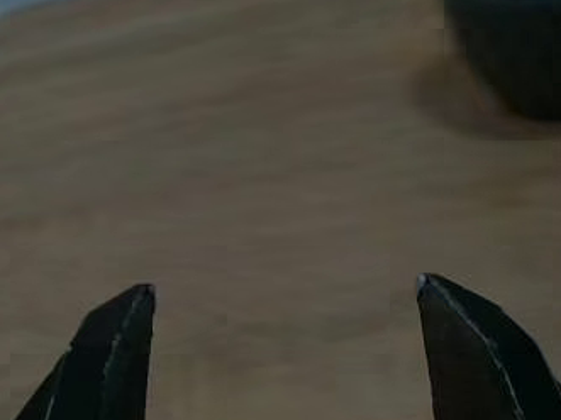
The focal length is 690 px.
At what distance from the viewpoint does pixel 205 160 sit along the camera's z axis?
1.092 feet

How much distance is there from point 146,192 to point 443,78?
6.12 inches

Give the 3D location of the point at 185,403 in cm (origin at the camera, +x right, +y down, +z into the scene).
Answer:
(-2.9, 5.9, 20.8)

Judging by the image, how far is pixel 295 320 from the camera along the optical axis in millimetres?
230

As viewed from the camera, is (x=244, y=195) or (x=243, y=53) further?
(x=243, y=53)

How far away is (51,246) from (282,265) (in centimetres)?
10.9

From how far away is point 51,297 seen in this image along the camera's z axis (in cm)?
26.6

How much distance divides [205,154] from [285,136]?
4.0 centimetres

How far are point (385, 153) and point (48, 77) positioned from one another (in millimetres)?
271

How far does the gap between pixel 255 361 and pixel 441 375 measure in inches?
4.95

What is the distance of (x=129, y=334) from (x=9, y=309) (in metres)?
0.197

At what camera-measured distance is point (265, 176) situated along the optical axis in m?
0.309

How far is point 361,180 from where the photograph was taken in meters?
0.291

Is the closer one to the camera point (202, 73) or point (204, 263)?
point (204, 263)

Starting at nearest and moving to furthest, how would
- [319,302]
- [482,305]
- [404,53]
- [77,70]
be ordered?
1. [482,305]
2. [319,302]
3. [404,53]
4. [77,70]

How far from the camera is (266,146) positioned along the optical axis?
1.082 feet

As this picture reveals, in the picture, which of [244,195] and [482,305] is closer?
[482,305]

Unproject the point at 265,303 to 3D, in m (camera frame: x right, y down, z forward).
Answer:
(-0.005, 0.032, 0.240)

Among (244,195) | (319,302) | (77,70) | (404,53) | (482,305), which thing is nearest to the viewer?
(482,305)

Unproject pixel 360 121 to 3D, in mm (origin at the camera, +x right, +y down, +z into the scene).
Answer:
(37, -42, 331)

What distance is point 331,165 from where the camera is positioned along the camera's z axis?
306 millimetres

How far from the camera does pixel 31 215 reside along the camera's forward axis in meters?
0.321

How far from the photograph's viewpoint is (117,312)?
0.299ft
